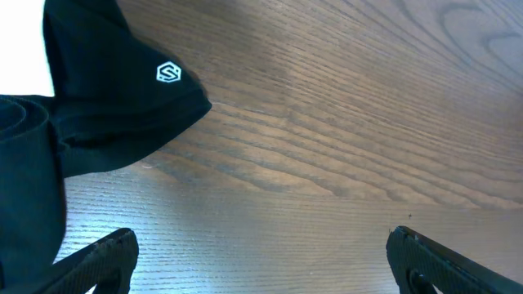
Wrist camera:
**From the camera's perspective on the wrist, up or down to point at the small white logo?**
Up.

**Based on this wrist cam shot, is the small white logo left of where the TCP is now? True or false?**
True.

**In this image, how far are the gripper's fingertips from the black garment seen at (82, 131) in m?**
0.145 meters.

